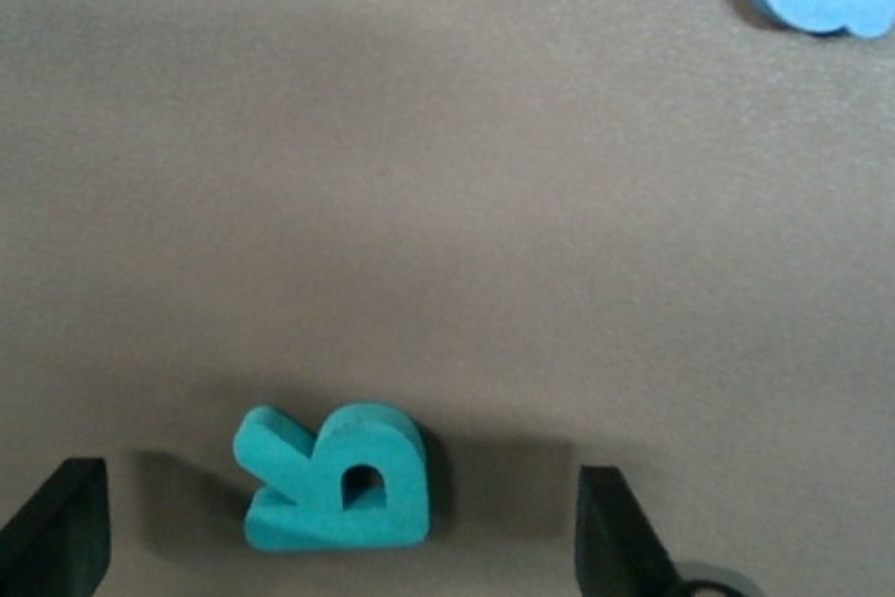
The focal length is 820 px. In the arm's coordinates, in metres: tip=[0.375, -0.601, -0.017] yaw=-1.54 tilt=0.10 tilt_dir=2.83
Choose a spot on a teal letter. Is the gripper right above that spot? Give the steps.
Teal letter: pixel (341, 476)
Where the gripper would land: (344, 506)
Gap right in the picture ~ 0.002 m
Gap up in the picture ~ 0.017 m
Picture right, in the arm's axes = (cos(yaw), sin(yaw)) = (cos(-1.54), sin(-1.54)) = (0.031, -1.000)
Picture up, in the arm's axes = (-sin(yaw), cos(yaw)) = (1.000, 0.031)
Move = gap right * picture right + gap up * picture up = 0.002 * (0.031, -1.000) + 0.017 * (1.000, 0.031) = (0.017, -0.001) m
Target = tip + move = (0.375, -0.601) + (0.017, -0.001) = (0.392, -0.602) m
Length of the move = sqrt(0.017**2 + (-0.001)**2) = 0.017 m
Lined up (within 0.02 m)? 0.017 < 0.02, so yes
